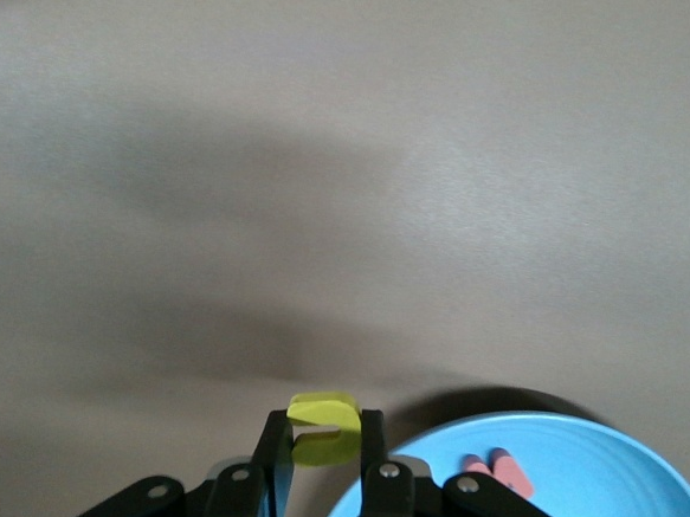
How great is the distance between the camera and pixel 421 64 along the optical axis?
0.197 m

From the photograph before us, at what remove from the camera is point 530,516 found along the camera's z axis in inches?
3.74

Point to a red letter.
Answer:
[503,470]

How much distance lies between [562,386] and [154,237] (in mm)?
207

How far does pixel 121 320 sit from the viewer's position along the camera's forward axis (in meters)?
0.216

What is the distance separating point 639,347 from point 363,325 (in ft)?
0.444

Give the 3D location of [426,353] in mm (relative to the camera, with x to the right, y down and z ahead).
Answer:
(39, 45, 218)

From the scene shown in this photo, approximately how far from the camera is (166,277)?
21.3 cm

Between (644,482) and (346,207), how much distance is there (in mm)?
197

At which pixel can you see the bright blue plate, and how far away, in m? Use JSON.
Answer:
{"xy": [567, 484], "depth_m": 0.224}

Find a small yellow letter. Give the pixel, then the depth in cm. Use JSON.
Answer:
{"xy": [323, 412], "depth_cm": 14.5}

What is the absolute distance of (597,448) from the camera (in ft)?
0.706

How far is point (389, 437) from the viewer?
0.225 m

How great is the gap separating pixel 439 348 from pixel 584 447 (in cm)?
8.6

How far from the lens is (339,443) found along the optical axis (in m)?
0.145

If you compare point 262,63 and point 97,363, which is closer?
point 262,63

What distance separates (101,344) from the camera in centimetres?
21.7

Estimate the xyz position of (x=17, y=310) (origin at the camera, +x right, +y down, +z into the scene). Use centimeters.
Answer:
(-15.2, 2.4, 21.4)

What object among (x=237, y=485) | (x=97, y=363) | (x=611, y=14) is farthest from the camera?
(x=97, y=363)

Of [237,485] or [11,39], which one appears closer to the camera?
[237,485]
